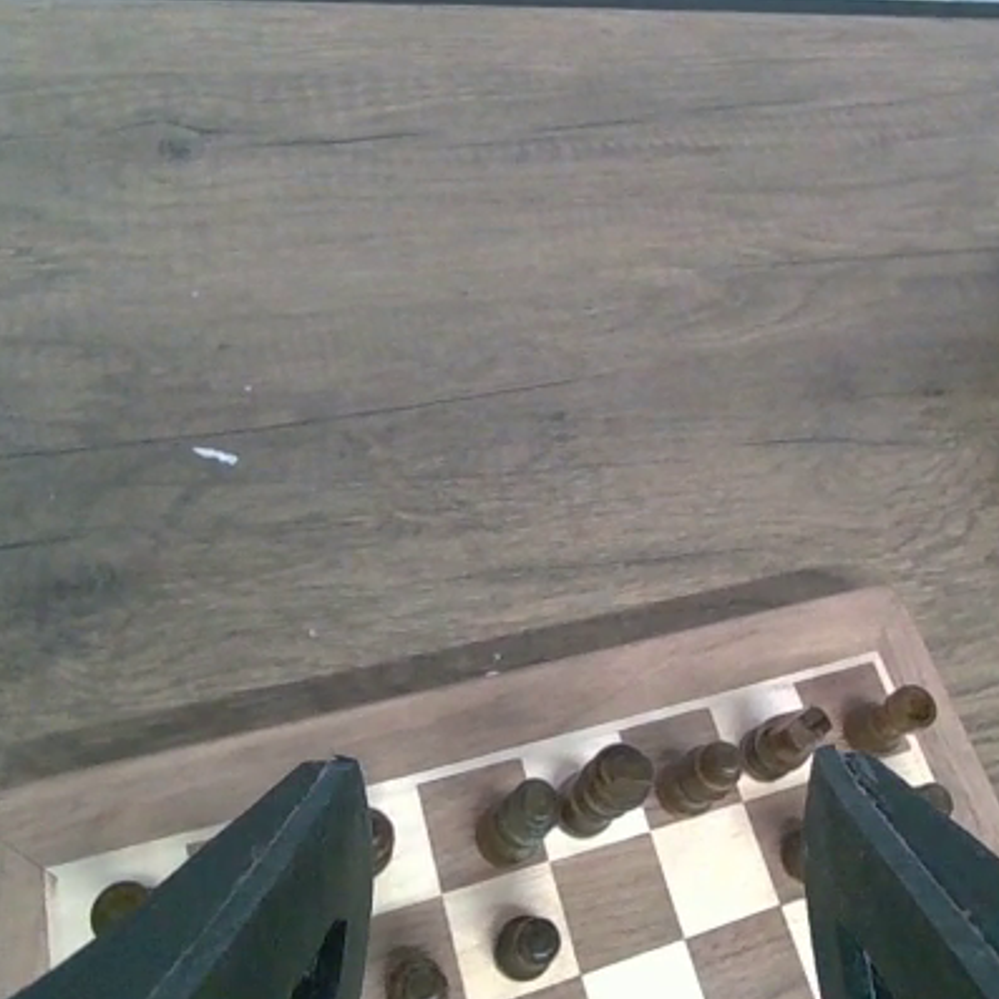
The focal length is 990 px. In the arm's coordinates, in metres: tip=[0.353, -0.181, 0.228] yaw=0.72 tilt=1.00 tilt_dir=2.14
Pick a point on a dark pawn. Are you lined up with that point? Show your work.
Dark pawn: pixel (693, 781)
Going straight down, the gripper lands at: (430, 963)
Error right in the picture ~ 0.067 m
Error up in the picture ~ 0.044 m
Picture right, in the arm's axes = (cos(yaw), sin(yaw)) = (cos(0.72), sin(0.72)) = (0.752, 0.659)
Picture up, in the arm's axes = (-sin(yaw), cos(yaw)) = (-0.659, 0.752)
Move = error right * picture right + error up * picture up = 0.067 * (0.752, 0.659) + 0.044 * (-0.659, 0.752) = (0.021, 0.077) m
Goal = tip + move = (0.353, -0.181) + (0.021, 0.077) = (0.374, -0.104) m
Length of the move = sqrt(0.021**2 + 0.077**2) = 0.080 m
Lined up (within 0.02 m)? 0.080 >= 0.02, so no
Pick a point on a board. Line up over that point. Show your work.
Board: pixel (678, 912)
Going straight down, the gripper lands at: (430, 963)
Error right in the picture ~ 0.069 m
Error up in the picture ~ 0.014 m
Picture right, in the arm's axes = (cos(yaw), sin(yaw)) = (cos(0.72), sin(0.72)) = (0.752, 0.659)
Picture up, in the arm's axes = (-sin(yaw), cos(yaw)) = (-0.659, 0.752)
Move = error right * picture right + error up * picture up = 0.069 * (0.752, 0.659) + 0.014 * (-0.659, 0.752) = (0.043, 0.056) m
Goal = tip + move = (0.353, -0.181) + (0.043, 0.056) = (0.396, -0.125) m
Length of the move = sqrt(0.043**2 + 0.056**2) = 0.071 m
Lined up before moving (within 0.02 m)? 0.071 >= 0.02, so no
